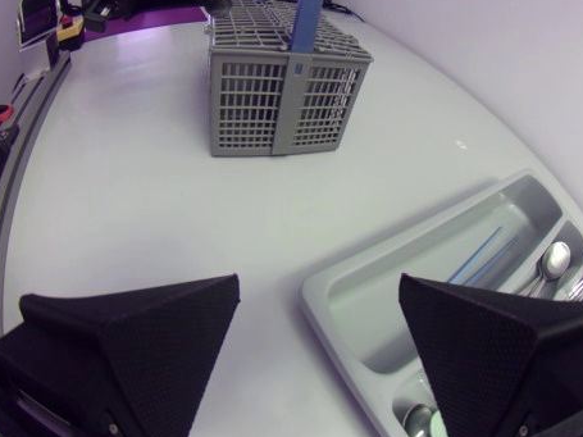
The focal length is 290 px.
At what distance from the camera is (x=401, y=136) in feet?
1.23

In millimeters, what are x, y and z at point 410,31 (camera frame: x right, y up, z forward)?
(347, 567, 695)

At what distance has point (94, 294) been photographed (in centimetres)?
18.3

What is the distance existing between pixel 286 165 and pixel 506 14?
0.66 m

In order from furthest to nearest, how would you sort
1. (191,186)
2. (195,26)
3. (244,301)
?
(195,26) > (191,186) > (244,301)

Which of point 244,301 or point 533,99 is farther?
point 533,99

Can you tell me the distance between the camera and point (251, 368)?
17.5cm

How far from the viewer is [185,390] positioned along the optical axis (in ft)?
0.22

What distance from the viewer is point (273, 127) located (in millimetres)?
267

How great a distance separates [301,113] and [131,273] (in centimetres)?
20.3

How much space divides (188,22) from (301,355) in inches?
29.43

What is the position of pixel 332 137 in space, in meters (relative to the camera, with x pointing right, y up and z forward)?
(0.043, 0.086, 0.300)

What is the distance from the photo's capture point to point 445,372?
67mm

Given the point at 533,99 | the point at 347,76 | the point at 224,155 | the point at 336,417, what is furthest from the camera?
the point at 533,99

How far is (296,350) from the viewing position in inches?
7.39

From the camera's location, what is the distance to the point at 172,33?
1.690 ft

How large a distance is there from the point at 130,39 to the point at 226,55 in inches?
19.75

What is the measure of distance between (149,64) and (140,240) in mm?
359

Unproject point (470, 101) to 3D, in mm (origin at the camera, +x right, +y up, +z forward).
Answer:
(414, 273, 547)

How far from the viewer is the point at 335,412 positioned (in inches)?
6.39

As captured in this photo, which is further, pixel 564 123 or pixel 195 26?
pixel 195 26

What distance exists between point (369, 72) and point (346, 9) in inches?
23.90
